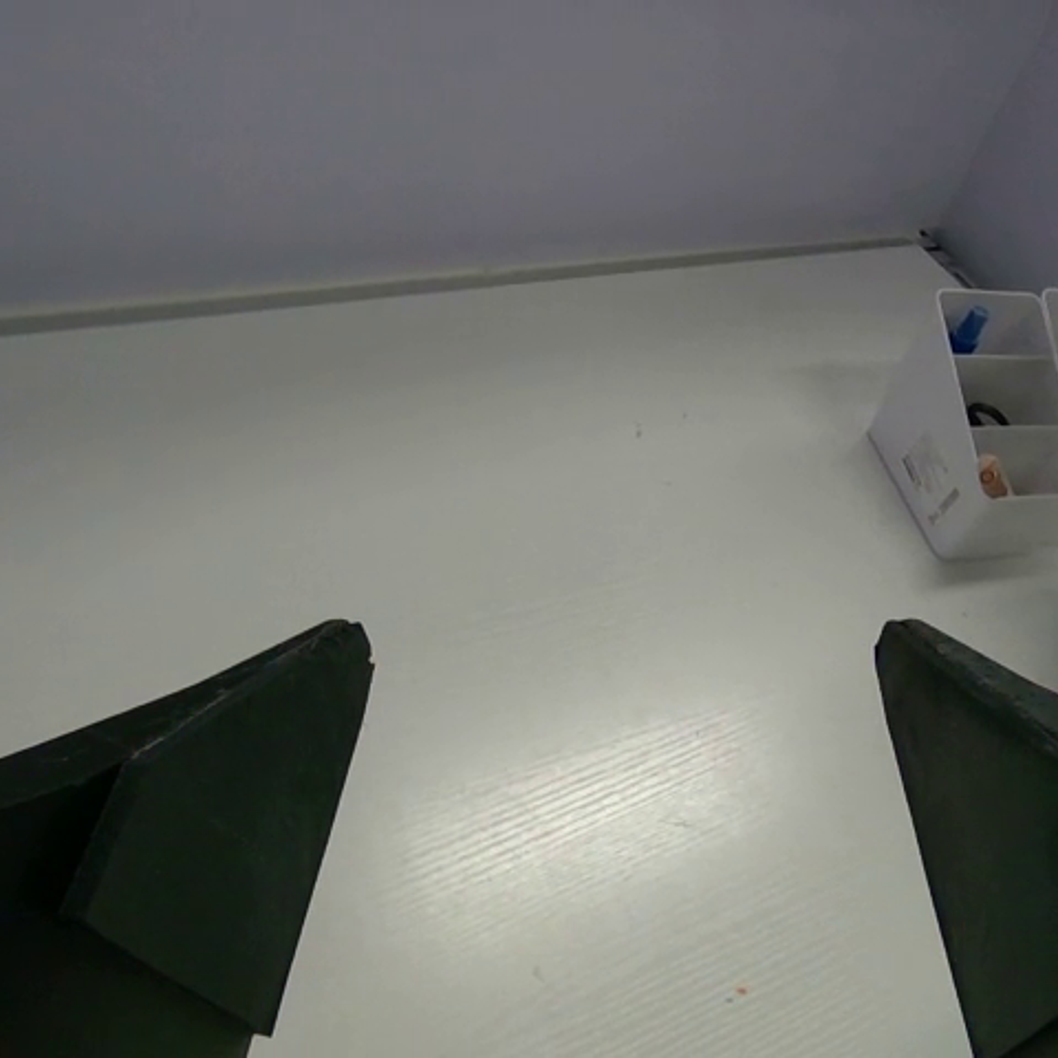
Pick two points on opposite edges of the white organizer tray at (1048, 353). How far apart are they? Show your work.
Physical size ≈ 19.0 cm
Opposite edges: (1002, 293), (1032, 547)
Apparent size = √((1032 - 1002)² + (547 - 293)²) = 256 px
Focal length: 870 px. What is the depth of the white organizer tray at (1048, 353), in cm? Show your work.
Distance from the camera = focal length · physical size / apparent size = 870 · 19.0 / 256 = 64.6 cm
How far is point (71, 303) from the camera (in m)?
0.613
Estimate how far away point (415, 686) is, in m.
0.475
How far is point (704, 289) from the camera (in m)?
0.791
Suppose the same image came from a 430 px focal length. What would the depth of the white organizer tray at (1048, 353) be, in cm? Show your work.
Distance from the camera = focal length · physical size / apparent size = 430 · 19.0 / 256 = 31.9 cm
